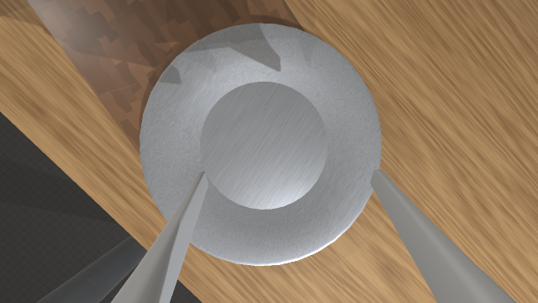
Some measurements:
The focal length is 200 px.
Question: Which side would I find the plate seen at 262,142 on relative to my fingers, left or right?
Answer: Left

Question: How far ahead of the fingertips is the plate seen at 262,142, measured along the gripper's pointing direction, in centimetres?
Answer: Approximately 10.2 cm

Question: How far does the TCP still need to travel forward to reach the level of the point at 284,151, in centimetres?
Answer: Approximately 9.8 cm

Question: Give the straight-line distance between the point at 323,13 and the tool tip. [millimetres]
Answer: Approximately 209 mm

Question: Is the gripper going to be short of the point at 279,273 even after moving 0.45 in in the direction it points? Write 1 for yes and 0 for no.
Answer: 1

